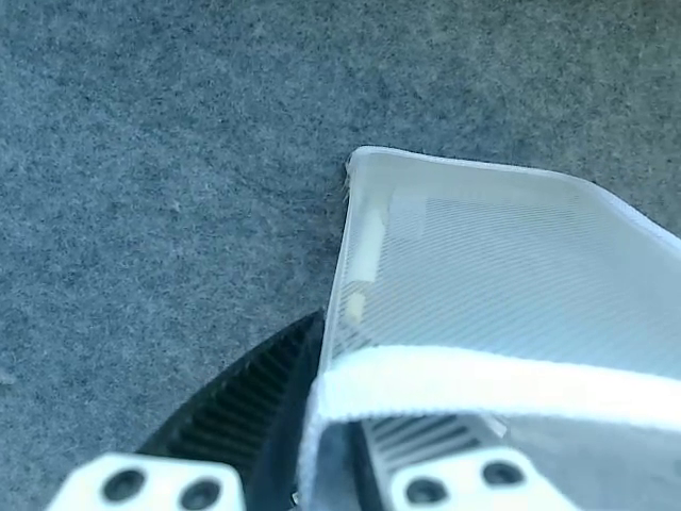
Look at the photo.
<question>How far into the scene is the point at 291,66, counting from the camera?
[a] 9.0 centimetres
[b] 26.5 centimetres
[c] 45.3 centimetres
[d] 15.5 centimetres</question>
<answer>[b] 26.5 centimetres</answer>
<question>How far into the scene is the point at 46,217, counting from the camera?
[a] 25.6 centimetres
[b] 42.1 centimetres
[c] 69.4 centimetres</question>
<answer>[a] 25.6 centimetres</answer>
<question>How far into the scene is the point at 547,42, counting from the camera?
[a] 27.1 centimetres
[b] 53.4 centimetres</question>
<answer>[a] 27.1 centimetres</answer>
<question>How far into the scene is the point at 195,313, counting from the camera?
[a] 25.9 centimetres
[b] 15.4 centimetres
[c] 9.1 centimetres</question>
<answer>[a] 25.9 centimetres</answer>
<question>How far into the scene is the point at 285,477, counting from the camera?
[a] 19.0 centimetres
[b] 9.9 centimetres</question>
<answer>[b] 9.9 centimetres</answer>
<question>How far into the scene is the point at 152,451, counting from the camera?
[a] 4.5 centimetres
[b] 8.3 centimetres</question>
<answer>[b] 8.3 centimetres</answer>
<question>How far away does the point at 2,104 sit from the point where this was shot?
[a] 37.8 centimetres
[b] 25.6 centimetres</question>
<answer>[b] 25.6 centimetres</answer>
